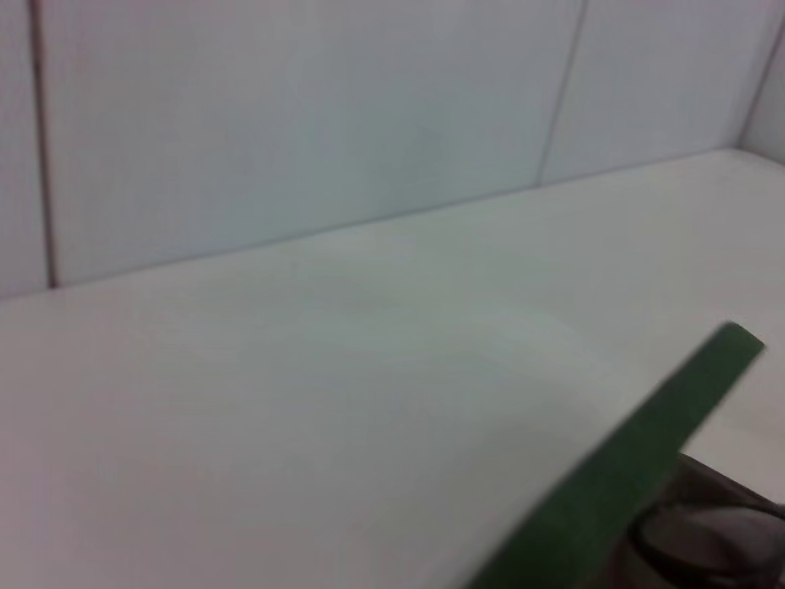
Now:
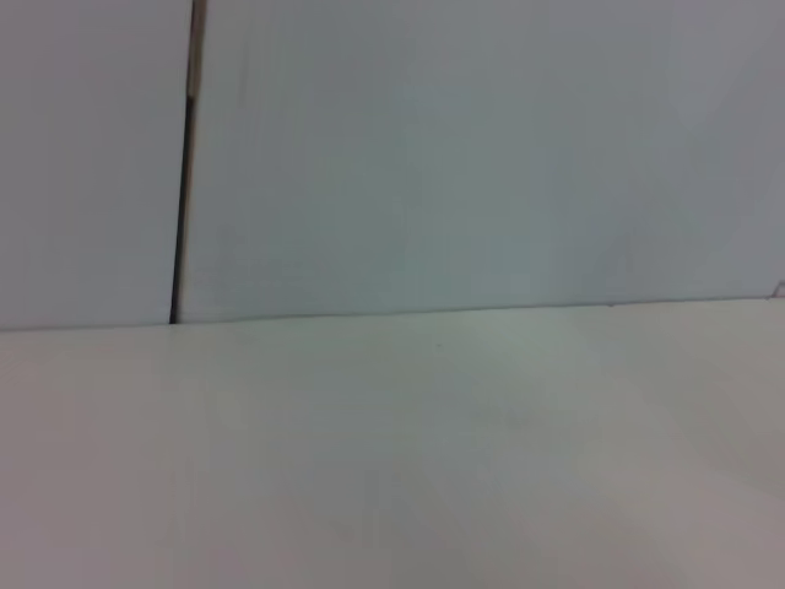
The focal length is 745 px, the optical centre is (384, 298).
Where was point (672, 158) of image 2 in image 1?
[442, 85]
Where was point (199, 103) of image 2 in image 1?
[46, 83]
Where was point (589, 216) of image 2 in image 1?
[389, 143]
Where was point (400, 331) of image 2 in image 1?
[261, 267]
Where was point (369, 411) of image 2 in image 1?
[261, 327]
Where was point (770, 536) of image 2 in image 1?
[581, 344]
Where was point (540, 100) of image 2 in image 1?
[333, 46]
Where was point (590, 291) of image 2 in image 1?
[402, 210]
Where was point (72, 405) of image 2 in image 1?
out of view
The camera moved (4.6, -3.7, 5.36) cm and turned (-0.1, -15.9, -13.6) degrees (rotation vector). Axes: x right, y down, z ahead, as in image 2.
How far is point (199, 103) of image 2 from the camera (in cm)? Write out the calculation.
Match in image 1: (46, 83)
Lens distortion: small
Corrected for the turn = (46, 83) rotated by (0.1, 15.9, 13.6) degrees = (325, 52)
Parallax in x = 325 - 199 = 126 px
Pixels from centre = 325 - 384 = -59 px
Depth = (focal length * move right - pixels from centre * move ahead) / parallax = (745 * 4.6 - (-59) * 5.36) / 126 = (3427 - (-316.24)) / 126 = 3743.24 / 126 = 29.7 cm
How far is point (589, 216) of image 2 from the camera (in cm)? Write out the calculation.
Match in image 1: (389, 143)
Lens distortion: small
Corrected for the turn = (389, 143) rotated by (0.1, 15.9, 13.6) degrees = (639, 165)
Parallax in y = 165 - 216 = -51 px
Pixels from centre = 165 - 298 = -133 px
Depth = (focal length * move down - pixels from centre * move ahead) / parallax = (745 * (-3.7) - (-133) * 5.36) / (-51) = (-2756.5 - (-712.88)) / (-51) = -2043.62 / (-51) = 40.1 cm
